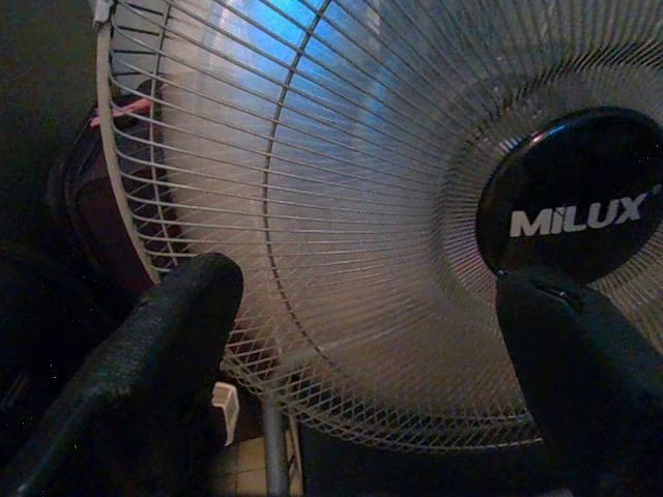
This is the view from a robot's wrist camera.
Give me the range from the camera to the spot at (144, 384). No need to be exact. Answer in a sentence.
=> It's 60 mm away.
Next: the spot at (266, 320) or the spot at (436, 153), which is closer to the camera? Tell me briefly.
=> Should be the spot at (436, 153).
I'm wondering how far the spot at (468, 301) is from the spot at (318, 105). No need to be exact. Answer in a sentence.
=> It's about 131 mm.
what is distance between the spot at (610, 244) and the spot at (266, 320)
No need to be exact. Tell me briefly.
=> Looks like 181 mm.
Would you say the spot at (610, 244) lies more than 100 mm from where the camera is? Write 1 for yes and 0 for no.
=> 1
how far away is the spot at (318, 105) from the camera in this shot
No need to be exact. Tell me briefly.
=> Roughly 174 mm from the viewpoint.
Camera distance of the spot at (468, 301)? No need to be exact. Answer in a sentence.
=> The depth is 229 mm.
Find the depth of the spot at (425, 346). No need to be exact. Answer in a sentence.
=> The spot at (425, 346) sits about 255 mm away.
